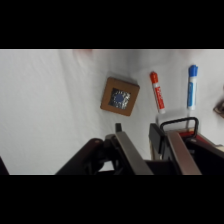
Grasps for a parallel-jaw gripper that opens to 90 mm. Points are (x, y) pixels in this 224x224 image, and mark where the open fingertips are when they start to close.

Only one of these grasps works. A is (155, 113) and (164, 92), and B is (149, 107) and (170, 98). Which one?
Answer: B

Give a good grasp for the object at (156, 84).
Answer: [[150, 95], [164, 91]]

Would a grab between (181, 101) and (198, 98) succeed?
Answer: Yes

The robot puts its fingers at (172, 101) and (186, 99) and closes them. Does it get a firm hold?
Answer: No

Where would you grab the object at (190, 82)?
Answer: [[183, 89], [198, 87]]

